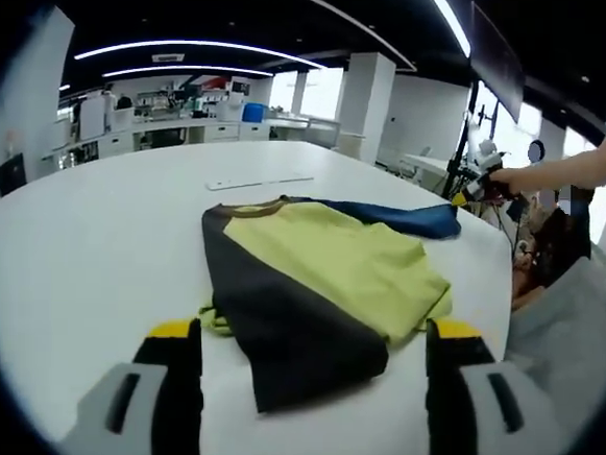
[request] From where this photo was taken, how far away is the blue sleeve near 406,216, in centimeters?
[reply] ~42.9 centimeters
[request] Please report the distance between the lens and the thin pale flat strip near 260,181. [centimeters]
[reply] ~53.7 centimeters
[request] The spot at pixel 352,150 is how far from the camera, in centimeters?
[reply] ~401.8 centimeters
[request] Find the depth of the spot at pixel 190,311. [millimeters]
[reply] ~186 millimeters
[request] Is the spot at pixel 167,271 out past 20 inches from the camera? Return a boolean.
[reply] false
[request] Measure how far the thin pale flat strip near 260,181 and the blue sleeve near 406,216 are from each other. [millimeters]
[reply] ~356 millimeters
